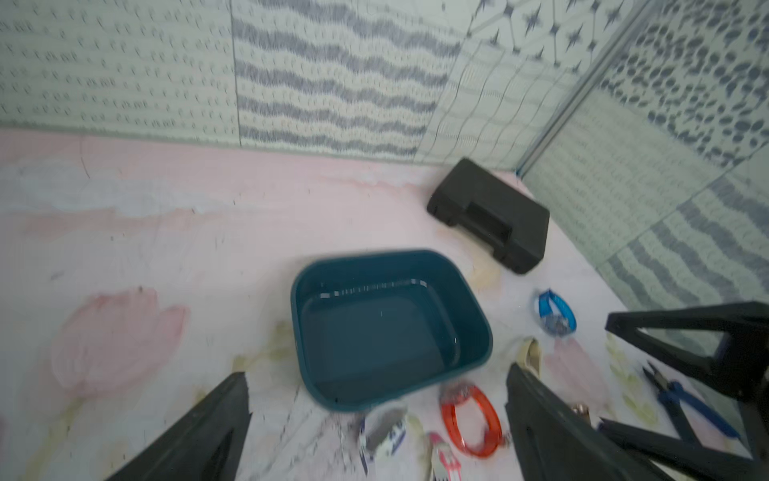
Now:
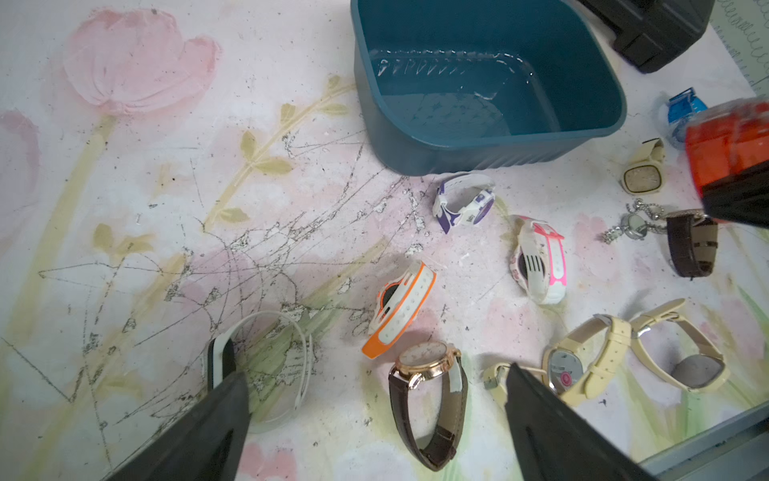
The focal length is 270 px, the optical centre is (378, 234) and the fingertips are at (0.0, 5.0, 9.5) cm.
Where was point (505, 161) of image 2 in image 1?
[414, 388]
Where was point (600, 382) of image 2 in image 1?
out of view
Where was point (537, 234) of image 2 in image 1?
[441, 464]
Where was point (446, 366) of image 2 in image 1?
out of view
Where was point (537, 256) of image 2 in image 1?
out of view
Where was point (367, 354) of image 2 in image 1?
out of view
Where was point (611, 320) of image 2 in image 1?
out of view
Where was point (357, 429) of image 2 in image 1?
out of view
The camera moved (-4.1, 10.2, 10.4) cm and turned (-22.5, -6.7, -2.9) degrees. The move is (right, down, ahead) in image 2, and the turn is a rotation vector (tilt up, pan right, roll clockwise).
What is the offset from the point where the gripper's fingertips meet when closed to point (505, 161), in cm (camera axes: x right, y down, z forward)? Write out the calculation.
Same point in image 1: (414, 388)
Lens distortion: small, but non-square pixels can throw off triangulation
Depth ~ 25.1 cm
Right of the camera ~ 11.8 cm
Down from the camera ~ -6.3 cm
From the fingertips = (right, down, depth) - fingertips = (11.8, -6.3, 25.1) - (0.0, 5.0, 9.5) = (11.8, -11.3, 15.6) cm
If I closed now, would that point be between the fingertips? no
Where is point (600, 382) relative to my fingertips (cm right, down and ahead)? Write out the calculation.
Same point in image 1: out of view, so can't triangulate
Depth ~ 19.5 cm
Right of the camera ~ 16.1 cm
Down from the camera ~ 10.1 cm
From the fingertips = (right, down, depth) - fingertips = (16.1, 10.1, 19.5) - (0.0, 5.0, 9.5) = (16.1, 5.1, 10.0) cm
If I closed now, would that point be between the fingertips? no
